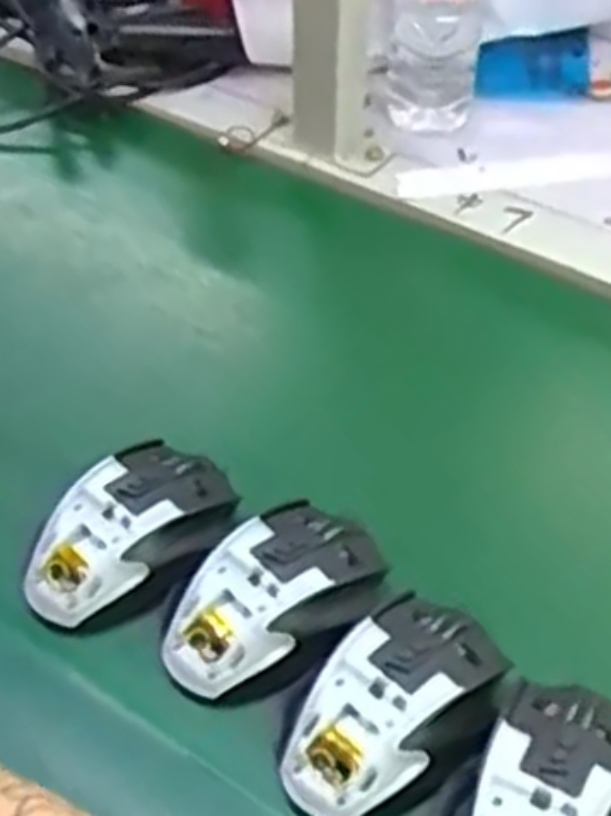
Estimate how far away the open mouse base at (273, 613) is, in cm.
56.3
